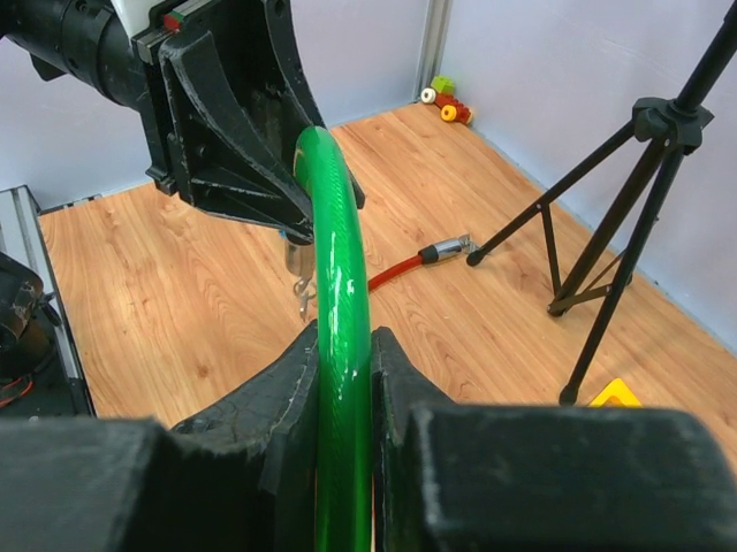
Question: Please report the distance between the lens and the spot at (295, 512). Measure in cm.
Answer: 7.8 cm

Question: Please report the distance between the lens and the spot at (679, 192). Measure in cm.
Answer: 63.8 cm

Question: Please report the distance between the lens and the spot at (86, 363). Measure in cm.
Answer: 55.9 cm

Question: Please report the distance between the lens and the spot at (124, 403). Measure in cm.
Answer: 53.4 cm

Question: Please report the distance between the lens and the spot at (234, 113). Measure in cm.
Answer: 22.3 cm

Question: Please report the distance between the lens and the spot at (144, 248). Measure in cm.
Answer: 67.0 cm

